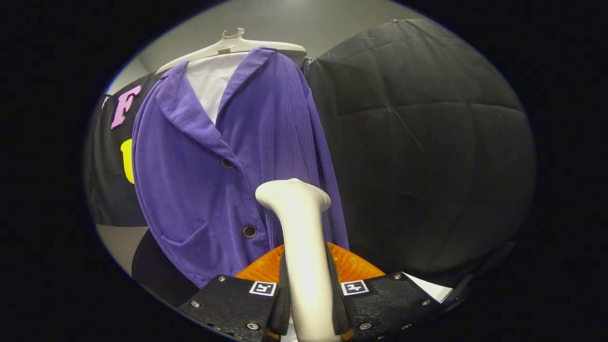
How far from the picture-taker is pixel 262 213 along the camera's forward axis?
0.224m

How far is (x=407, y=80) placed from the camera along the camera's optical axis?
1.237 feet

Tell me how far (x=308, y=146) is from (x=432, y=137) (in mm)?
437

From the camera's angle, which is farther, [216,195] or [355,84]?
[355,84]

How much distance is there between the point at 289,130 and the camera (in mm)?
231

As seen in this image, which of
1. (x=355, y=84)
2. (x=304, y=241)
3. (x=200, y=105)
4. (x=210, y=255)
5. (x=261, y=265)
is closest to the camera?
(x=261, y=265)

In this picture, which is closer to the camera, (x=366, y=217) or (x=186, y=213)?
(x=186, y=213)

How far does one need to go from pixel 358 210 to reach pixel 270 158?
0.603m

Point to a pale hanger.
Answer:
(228, 45)

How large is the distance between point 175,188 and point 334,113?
0.763 meters

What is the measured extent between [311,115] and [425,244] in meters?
0.642

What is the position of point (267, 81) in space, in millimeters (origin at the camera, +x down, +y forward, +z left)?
(-184, 208, 68)

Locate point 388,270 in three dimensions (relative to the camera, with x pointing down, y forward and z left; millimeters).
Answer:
(522, 546, -394)

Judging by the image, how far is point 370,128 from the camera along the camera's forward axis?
1.901 ft

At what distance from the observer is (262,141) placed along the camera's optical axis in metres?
0.215

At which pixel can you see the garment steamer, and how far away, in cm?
[298, 238], 11.9 cm

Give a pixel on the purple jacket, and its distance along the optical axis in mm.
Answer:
[213, 166], 196 mm

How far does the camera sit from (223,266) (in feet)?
0.678

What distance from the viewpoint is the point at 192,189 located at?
19.0 cm

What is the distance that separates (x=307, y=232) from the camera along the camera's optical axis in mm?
124

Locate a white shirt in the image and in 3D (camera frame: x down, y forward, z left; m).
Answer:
(211, 80), at (-0.199, 0.184, 0.172)
